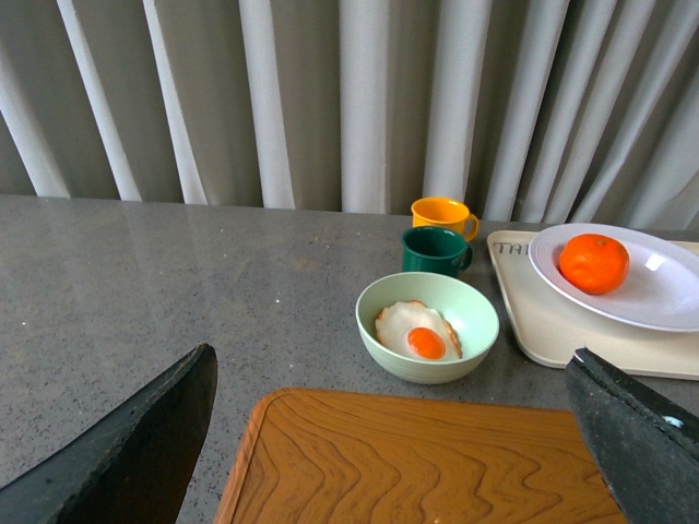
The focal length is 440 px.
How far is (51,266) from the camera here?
56.4 centimetres

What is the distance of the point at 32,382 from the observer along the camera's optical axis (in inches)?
15.70

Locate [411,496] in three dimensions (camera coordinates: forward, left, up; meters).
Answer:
(0.300, -0.043, -0.158)

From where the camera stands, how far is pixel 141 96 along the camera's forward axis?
648 mm

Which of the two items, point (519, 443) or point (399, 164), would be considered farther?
point (399, 164)

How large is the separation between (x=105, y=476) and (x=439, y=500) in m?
0.286

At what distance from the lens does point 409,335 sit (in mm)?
418

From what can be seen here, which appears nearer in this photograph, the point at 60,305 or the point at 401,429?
the point at 401,429

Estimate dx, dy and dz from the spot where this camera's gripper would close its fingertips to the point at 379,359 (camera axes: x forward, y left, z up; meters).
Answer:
(0.276, -0.017, -0.058)

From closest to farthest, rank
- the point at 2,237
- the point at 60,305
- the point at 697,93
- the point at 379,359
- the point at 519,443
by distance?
the point at 519,443, the point at 379,359, the point at 60,305, the point at 697,93, the point at 2,237

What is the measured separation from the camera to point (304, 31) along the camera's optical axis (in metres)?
0.571

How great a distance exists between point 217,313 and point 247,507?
234 millimetres

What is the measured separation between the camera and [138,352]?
1.417 feet

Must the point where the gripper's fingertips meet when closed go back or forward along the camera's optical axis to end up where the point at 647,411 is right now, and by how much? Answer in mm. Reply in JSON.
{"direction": "back", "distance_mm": 26}

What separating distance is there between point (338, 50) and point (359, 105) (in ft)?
0.258

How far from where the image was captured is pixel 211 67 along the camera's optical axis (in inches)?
23.92

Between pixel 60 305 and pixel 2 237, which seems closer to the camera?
pixel 60 305

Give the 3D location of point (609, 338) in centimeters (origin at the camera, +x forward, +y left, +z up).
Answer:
(45.7, -27.6, -7.5)

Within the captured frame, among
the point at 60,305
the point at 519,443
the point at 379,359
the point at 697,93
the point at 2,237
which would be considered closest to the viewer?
the point at 519,443

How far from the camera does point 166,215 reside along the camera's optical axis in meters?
0.693

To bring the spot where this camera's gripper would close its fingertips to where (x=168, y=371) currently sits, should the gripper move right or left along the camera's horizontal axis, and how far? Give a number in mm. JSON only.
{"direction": "left", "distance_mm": 45}

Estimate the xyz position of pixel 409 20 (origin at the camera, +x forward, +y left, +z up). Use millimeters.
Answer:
(546, -76, 313)

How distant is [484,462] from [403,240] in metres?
0.250

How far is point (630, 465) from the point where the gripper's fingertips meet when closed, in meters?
0.051

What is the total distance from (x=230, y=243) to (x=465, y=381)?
37.6cm

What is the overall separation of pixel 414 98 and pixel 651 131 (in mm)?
340

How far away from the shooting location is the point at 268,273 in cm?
55.2
